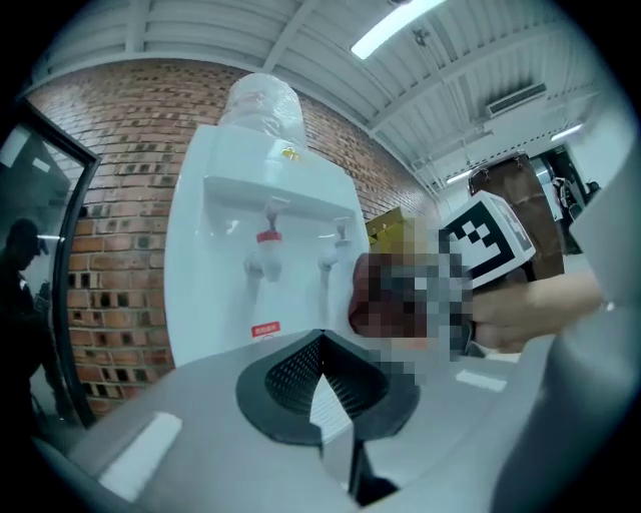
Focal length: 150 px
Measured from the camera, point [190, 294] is 10 centimeters away.
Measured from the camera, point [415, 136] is 204 centimeters away.
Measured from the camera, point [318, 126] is 103 centimeters away.
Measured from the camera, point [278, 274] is 14 centimeters away.
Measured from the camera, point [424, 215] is 228 centimeters away.
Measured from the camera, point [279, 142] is 19 centimeters away.
